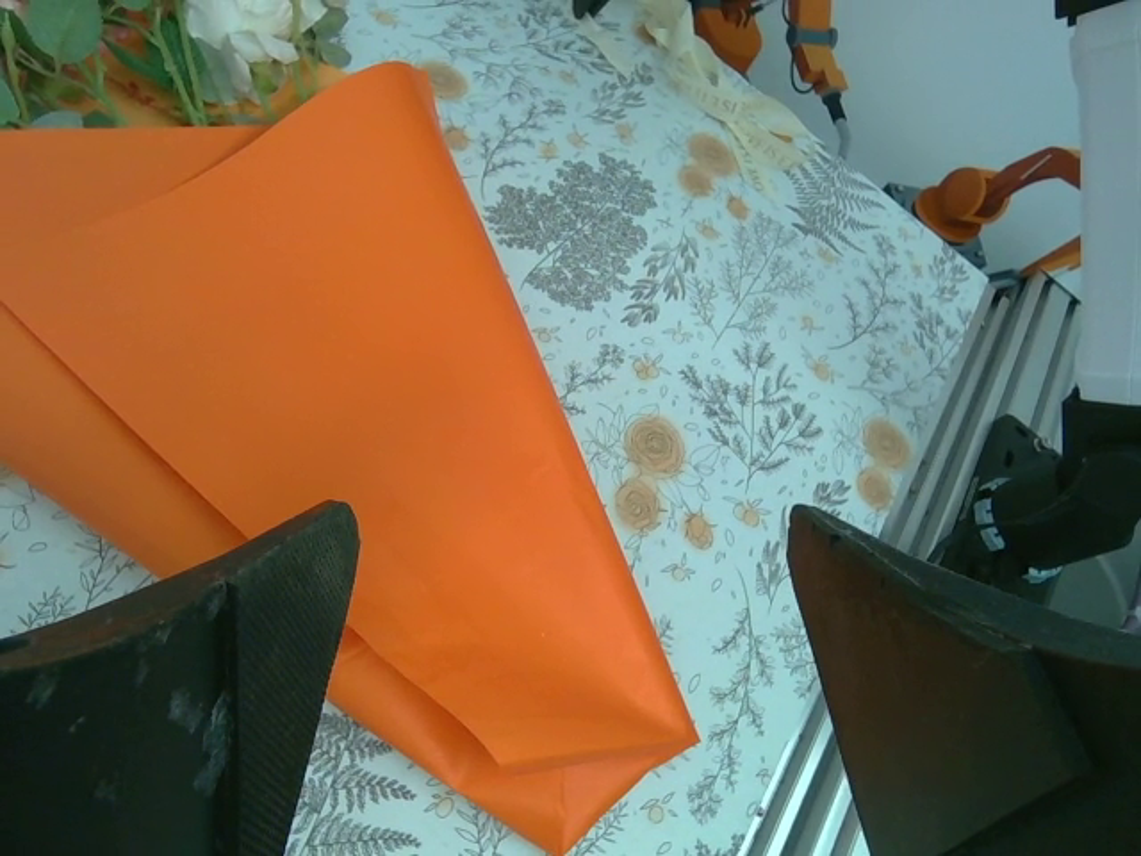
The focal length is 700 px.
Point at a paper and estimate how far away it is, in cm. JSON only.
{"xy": [321, 357], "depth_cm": 32.2}
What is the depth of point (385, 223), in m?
0.361
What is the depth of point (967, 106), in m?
0.606
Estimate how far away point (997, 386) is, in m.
0.552
